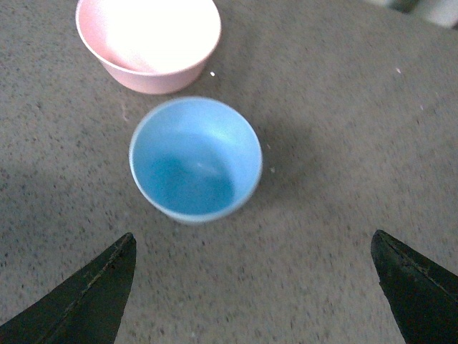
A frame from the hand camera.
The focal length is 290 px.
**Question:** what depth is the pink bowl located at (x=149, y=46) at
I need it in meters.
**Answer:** 0.281 m

